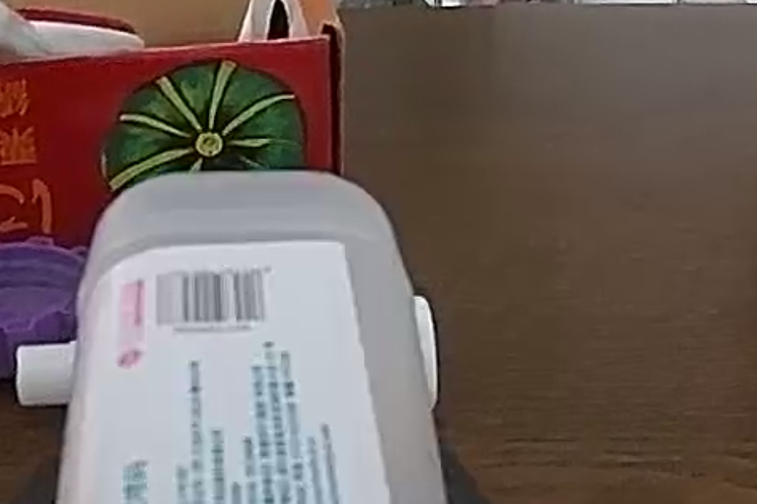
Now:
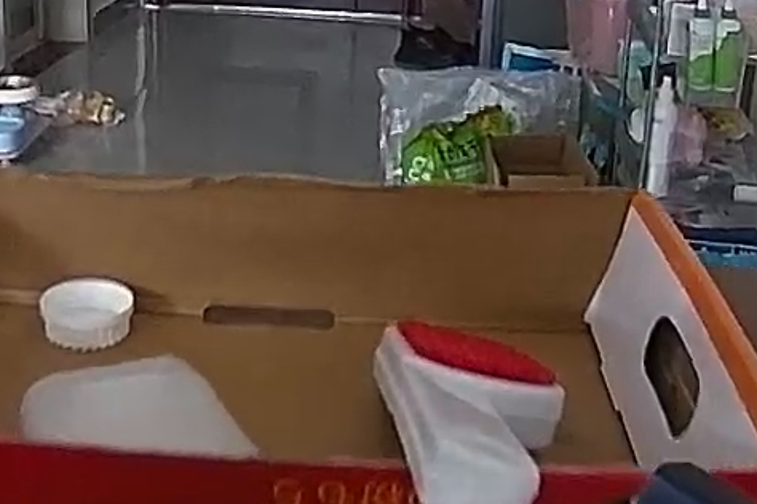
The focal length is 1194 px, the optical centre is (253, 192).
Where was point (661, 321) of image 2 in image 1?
[276, 2]
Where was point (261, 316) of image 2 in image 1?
out of view
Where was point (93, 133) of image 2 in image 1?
out of view
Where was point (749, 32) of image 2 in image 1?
out of view
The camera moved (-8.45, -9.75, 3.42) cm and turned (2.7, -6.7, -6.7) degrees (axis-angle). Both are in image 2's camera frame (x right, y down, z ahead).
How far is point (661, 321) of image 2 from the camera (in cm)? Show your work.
Same point in image 1: (276, 2)
Lens distortion: too large to triangulate
Depth ≈ 43.5 cm
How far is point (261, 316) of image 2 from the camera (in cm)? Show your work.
Same point in image 1: out of view, so can't triangulate
Depth ≈ 53.4 cm
